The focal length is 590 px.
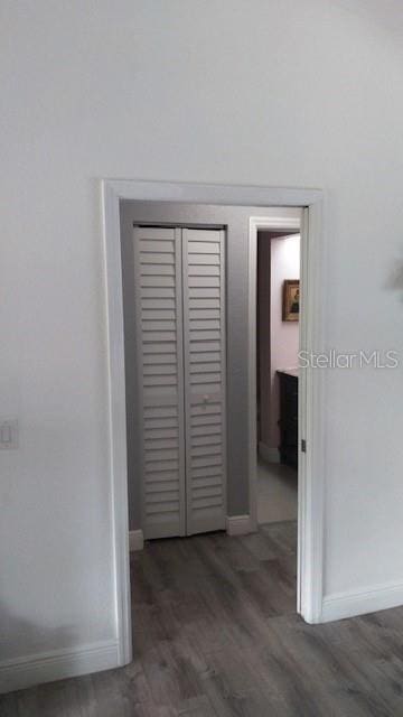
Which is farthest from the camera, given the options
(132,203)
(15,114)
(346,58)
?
(132,203)

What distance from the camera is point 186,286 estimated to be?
11.9 ft

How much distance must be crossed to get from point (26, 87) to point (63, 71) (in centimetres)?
15

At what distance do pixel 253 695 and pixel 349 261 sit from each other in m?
1.87

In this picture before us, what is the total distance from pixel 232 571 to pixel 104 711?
4.18ft

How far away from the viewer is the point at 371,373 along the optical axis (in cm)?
279

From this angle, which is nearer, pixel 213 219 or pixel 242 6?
pixel 242 6

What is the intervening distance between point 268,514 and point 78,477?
2206 mm

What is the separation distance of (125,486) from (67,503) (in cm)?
24

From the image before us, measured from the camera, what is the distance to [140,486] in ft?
12.0

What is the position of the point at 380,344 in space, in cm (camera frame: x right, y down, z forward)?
(85, -7, 280)

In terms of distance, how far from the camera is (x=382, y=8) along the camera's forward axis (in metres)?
2.60

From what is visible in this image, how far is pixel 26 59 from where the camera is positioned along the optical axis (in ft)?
7.12

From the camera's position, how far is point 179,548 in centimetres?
370

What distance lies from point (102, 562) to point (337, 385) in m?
1.30

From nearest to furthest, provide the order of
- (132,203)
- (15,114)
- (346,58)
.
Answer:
(15,114)
(346,58)
(132,203)

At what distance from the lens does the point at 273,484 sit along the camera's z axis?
4961 millimetres

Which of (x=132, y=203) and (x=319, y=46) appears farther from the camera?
(x=132, y=203)

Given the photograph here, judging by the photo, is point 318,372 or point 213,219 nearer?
point 318,372

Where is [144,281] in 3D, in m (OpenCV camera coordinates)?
(-0.34, -0.46, 3.55)

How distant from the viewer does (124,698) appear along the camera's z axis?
232cm

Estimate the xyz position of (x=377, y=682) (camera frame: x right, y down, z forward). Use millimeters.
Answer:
(719, 1322, 2404)

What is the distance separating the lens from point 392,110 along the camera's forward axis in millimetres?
2686
